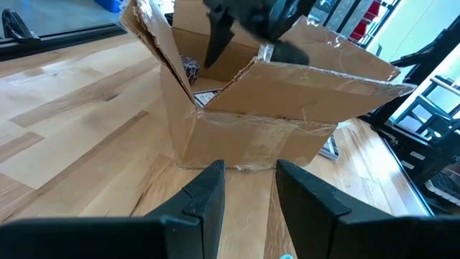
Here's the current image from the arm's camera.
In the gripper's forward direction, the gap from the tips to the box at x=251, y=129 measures 6.1 inches.
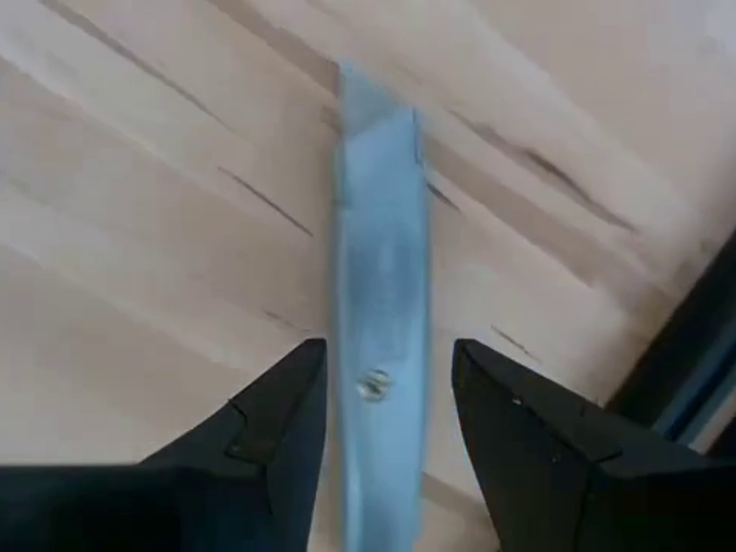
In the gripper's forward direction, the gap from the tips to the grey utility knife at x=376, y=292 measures 1.7 inches.
